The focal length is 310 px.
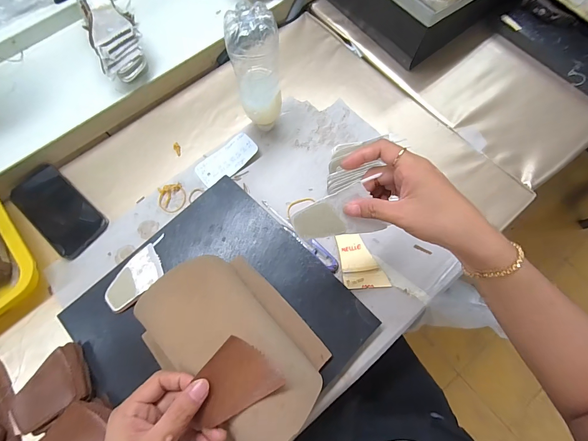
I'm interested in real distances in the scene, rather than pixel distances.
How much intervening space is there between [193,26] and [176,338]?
0.55 m

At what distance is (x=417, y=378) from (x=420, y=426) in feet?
0.52

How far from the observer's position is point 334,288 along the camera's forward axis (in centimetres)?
42.3

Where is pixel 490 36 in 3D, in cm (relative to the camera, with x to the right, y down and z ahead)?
(36.4, -34.2, 57.6)

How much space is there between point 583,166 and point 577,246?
0.29 m

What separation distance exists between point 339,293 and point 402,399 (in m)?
0.25

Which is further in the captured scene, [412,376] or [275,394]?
[412,376]

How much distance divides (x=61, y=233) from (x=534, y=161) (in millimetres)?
942

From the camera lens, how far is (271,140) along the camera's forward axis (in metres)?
0.51

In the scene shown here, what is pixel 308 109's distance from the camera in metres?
0.53

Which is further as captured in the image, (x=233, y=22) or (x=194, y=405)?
(x=233, y=22)

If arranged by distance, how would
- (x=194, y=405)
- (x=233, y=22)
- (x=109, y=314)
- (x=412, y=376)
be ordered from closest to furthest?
(x=194, y=405)
(x=233, y=22)
(x=109, y=314)
(x=412, y=376)

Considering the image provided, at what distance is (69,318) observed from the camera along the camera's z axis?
1.365ft

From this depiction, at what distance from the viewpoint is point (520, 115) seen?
526 mm

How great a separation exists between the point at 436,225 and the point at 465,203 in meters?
0.03

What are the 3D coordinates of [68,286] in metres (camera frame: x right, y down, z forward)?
(-0.328, 0.095, 0.449)

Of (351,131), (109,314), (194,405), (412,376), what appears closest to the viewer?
(194,405)

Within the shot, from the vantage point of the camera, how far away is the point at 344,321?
0.41 metres

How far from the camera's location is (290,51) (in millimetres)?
576

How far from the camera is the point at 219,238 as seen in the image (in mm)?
445

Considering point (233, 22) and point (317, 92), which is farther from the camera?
point (317, 92)

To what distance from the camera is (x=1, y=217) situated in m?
0.44

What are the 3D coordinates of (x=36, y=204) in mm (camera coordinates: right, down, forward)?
(-575, -37, 686)
